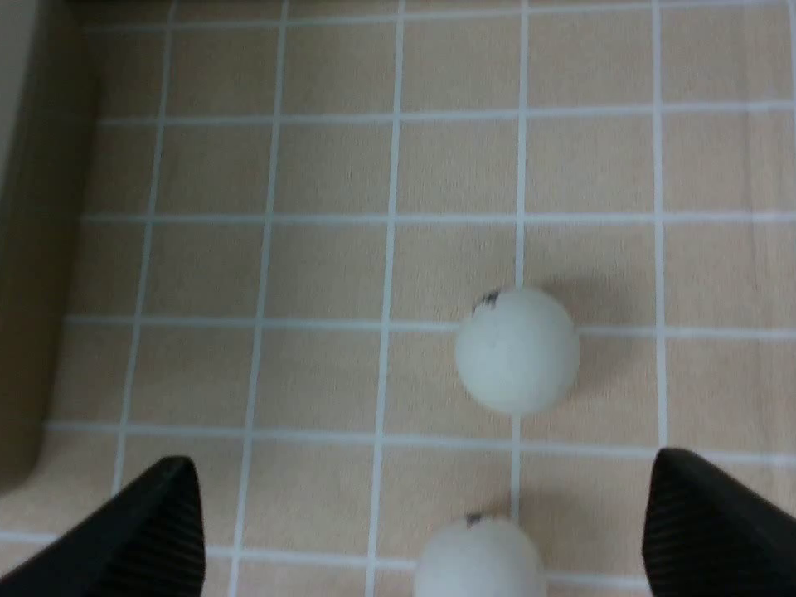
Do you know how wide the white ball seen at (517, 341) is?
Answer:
4 cm.
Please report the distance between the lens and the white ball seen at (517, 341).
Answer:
23 cm.
